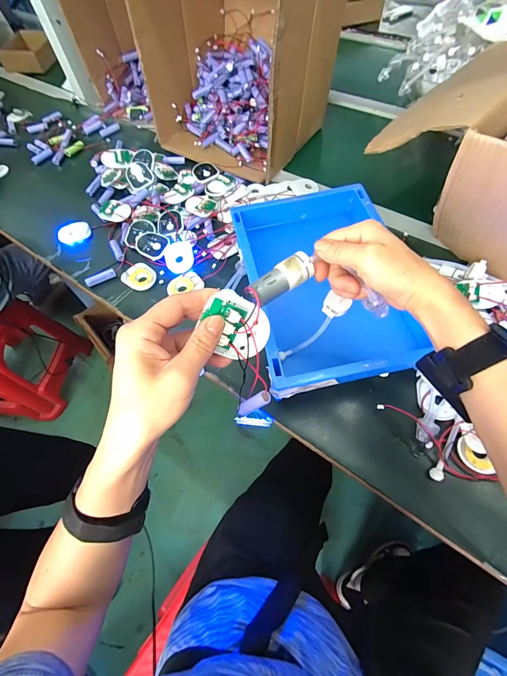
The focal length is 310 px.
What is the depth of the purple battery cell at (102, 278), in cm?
53.9
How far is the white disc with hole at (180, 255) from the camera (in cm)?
54.7
